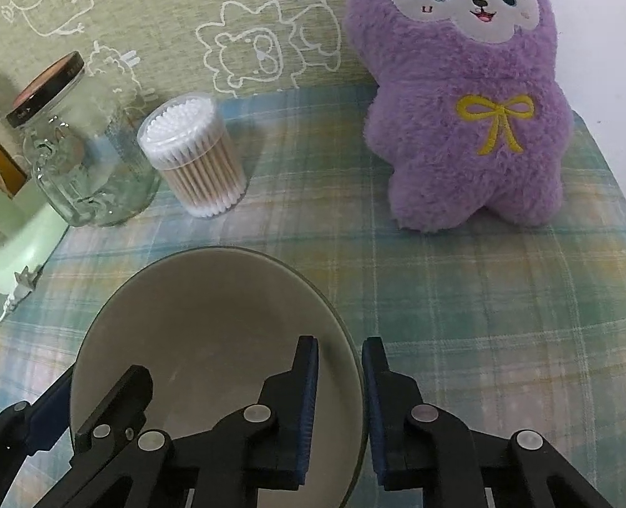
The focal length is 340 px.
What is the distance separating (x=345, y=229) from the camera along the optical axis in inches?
8.34

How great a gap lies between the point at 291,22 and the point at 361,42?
0.330 feet

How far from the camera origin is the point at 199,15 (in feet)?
0.74

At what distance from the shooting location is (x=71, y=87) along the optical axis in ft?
0.55

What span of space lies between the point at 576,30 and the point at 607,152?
175mm

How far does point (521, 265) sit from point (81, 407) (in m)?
0.24

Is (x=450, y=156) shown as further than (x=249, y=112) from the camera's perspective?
No

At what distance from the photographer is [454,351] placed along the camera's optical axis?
160 mm

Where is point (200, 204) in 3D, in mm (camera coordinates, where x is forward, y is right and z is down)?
(231, -80, -35)

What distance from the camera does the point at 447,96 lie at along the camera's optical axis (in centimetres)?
14.7

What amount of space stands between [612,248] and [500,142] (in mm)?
120

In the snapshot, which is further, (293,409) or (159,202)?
(159,202)

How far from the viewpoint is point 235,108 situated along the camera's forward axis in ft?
0.97

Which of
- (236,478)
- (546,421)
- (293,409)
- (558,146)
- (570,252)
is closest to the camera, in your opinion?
(236,478)

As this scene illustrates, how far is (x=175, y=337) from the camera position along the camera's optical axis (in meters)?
0.15

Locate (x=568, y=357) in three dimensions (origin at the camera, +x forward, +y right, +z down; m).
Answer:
(0.142, 0.138, 0.057)

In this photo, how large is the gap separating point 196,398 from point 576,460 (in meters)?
0.20

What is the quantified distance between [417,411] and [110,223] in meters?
0.28

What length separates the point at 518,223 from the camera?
0.18 metres

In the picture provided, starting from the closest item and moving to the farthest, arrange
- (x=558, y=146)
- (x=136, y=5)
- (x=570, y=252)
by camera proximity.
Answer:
1. (x=558, y=146)
2. (x=570, y=252)
3. (x=136, y=5)

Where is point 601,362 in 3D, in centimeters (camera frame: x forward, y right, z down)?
(13.4, 16.1, 6.1)

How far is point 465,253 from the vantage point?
18.7 cm

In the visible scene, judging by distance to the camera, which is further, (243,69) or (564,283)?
(243,69)
